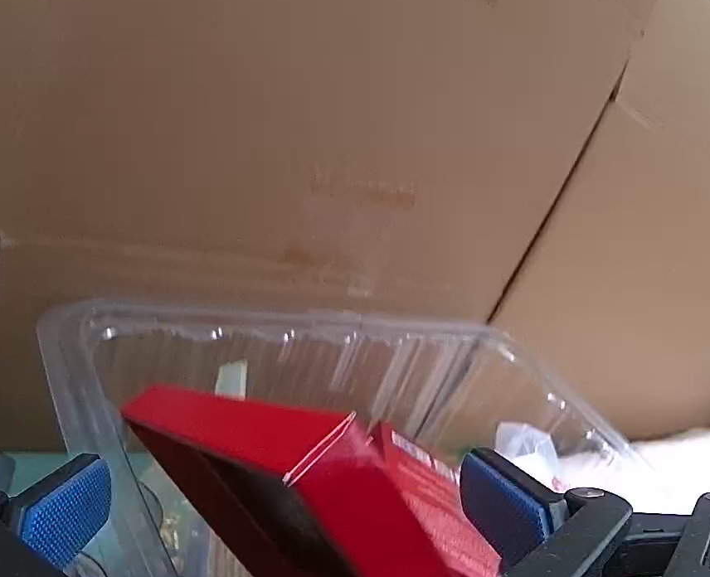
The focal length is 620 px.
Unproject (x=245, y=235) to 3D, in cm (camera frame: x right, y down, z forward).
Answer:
(-5.3, -2.6, 29.7)

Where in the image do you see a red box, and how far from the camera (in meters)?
(331, 496), 0.121 meters

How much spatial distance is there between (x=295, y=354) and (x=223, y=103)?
0.14m

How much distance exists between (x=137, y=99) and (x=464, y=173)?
0.19 m

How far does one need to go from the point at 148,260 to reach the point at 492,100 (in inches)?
7.96

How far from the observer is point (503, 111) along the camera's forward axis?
0.34m

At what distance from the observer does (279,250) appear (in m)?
0.31

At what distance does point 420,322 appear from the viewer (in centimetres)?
38.7

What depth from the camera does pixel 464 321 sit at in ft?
1.40

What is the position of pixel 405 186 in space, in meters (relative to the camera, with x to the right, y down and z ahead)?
(0.028, -0.055, 0.333)

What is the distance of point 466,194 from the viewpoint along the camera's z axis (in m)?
0.36

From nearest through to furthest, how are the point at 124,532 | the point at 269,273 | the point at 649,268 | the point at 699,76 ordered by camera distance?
the point at 124,532, the point at 269,273, the point at 699,76, the point at 649,268

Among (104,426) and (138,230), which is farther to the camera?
(138,230)

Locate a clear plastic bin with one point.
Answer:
(430, 347)

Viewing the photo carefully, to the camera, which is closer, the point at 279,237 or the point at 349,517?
the point at 349,517

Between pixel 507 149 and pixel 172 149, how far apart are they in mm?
202

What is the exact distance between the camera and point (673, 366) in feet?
2.32

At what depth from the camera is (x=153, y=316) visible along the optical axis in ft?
0.89

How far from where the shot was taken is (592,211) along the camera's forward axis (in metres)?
0.44
